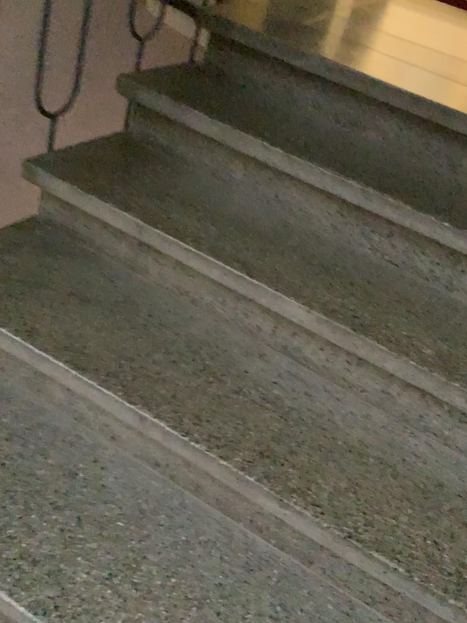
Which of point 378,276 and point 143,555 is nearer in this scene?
point 143,555

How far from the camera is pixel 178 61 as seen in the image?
7.18 feet

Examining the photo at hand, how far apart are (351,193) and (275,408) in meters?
0.54

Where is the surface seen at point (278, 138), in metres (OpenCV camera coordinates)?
(0.11, -0.44, 1.55)

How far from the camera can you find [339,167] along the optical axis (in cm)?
145

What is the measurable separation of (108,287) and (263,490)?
0.58m

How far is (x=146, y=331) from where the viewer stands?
1.28 metres

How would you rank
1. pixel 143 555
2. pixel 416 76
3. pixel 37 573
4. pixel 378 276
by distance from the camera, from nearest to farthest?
pixel 37 573 < pixel 143 555 < pixel 378 276 < pixel 416 76

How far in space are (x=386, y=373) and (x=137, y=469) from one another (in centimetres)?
51

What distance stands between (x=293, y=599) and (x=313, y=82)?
1.27m

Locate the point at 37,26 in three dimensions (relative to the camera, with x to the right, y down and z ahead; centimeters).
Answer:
(-55, -79, 171)

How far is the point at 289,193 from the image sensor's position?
1.51 metres

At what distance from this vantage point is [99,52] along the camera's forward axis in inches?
88.3

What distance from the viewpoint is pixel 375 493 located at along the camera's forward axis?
3.61 feet

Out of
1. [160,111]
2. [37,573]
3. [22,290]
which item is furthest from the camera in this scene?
[160,111]

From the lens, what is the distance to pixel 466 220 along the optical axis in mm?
1413

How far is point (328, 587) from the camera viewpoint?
1.11m

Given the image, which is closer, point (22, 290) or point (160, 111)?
point (22, 290)

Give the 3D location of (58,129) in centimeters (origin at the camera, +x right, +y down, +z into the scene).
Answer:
(-65, -68, 229)

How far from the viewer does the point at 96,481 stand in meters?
1.16

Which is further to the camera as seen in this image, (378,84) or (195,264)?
(378,84)

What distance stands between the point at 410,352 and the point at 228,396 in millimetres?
354

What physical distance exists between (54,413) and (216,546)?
408 millimetres
